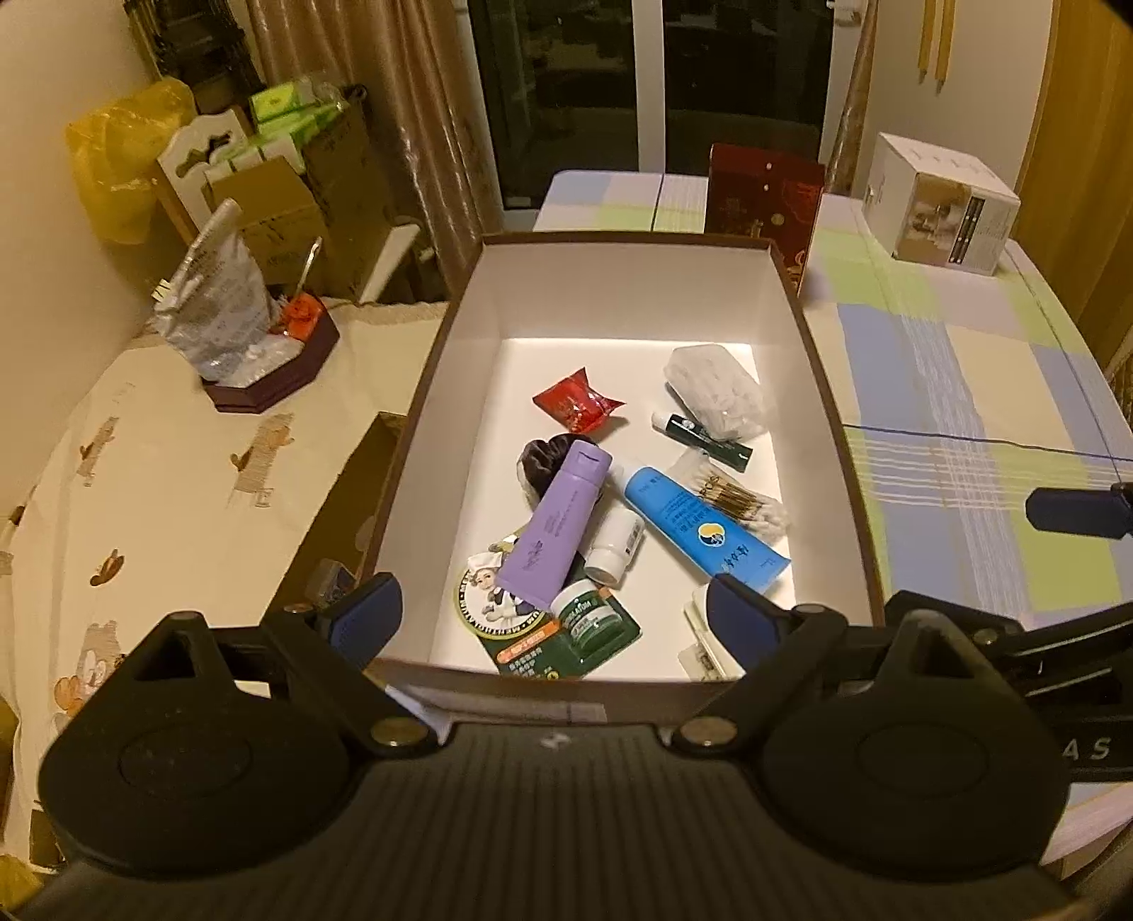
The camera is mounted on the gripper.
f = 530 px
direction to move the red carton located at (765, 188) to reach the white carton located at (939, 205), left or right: right
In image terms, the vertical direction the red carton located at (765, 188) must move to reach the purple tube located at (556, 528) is down.
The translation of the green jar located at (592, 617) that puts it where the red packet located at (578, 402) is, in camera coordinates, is 4mm left, 134mm up and 108mm forward.
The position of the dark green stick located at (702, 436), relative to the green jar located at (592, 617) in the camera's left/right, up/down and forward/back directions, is 90mm right, 109mm up and 96mm forward.
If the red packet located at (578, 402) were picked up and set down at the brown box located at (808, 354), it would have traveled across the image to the right.
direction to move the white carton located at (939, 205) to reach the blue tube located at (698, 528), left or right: left
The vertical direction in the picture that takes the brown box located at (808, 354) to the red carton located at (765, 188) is up.
